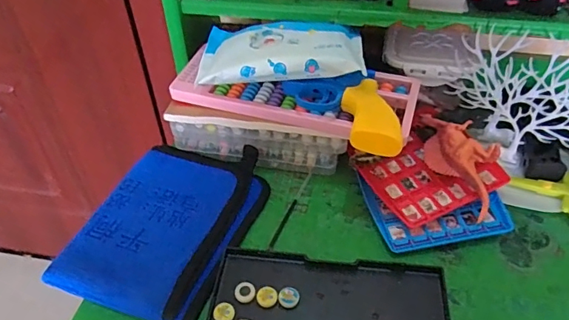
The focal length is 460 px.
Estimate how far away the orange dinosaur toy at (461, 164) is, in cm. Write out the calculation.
Edge pixels: (420, 115), (481, 221)
Physical size ≈ 12.8 cm
Size in pixels = sqrt((481 - 420)^2 + (221 - 115)^2) = 122 px
Distance = focal length * physical size / size in pixels = 460 * 12.8 / 122 = 48.3 cm
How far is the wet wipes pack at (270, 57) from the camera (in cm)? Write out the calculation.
Edge pixels: (201, 57), (362, 48)
Physical size ≈ 16.8 cm
Size in pixels = sqrt((362 - 201)^2 + (57 - 48)^2) = 161 px
Distance = focal length * physical size / size in pixels = 460 * 16.8 / 161 = 48.0 cm
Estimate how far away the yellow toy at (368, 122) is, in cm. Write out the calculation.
Edge pixels: (367, 78), (387, 157)
Physical size ≈ 7.7 cm
Size in pixels = sqrt((387 - 367)^2 + (157 - 78)^2) = 81 px
Distance = focal length * physical size / size in pixels = 460 * 7.7 / 81 = 43.7 cm
